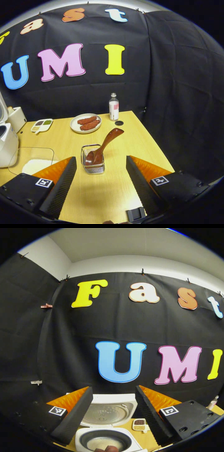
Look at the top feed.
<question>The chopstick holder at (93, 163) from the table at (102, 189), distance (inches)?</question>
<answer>about 4.8 in</answer>
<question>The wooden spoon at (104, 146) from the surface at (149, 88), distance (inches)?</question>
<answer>about 30.9 in</answer>
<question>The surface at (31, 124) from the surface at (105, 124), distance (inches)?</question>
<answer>about 23.4 in</answer>
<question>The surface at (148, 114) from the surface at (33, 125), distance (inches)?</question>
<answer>about 40.9 in</answer>
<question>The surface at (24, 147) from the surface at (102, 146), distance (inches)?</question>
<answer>about 19.4 in</answer>
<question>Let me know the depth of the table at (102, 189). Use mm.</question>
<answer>about 236 mm</answer>
